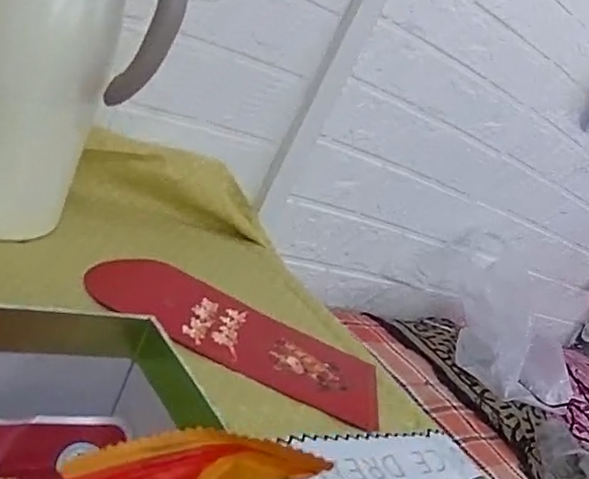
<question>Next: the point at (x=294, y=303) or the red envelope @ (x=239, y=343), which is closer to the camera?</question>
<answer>the red envelope @ (x=239, y=343)</answer>
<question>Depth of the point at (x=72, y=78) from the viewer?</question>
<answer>438 millimeters</answer>
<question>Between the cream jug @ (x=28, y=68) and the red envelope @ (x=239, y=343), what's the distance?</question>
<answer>237 millimeters</answer>
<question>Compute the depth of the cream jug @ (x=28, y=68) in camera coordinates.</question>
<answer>419 millimeters</answer>
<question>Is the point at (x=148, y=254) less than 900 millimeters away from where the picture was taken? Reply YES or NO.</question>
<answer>YES</answer>
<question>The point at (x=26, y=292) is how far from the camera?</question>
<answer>413 millimeters</answer>
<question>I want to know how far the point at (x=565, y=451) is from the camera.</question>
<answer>733 millimeters</answer>
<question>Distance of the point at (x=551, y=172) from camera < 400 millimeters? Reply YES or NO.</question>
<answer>NO</answer>
